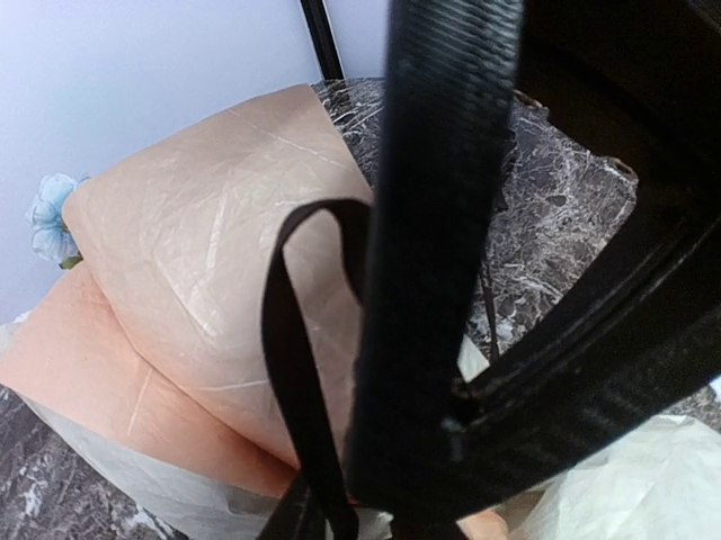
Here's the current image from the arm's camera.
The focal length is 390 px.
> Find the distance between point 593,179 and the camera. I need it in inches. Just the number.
11.0
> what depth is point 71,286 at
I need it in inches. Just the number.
4.7
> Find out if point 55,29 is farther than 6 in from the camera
Yep.
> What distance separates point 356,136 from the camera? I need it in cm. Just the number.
43.4
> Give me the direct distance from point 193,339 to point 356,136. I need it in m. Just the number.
0.380
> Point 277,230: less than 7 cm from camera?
Nope.
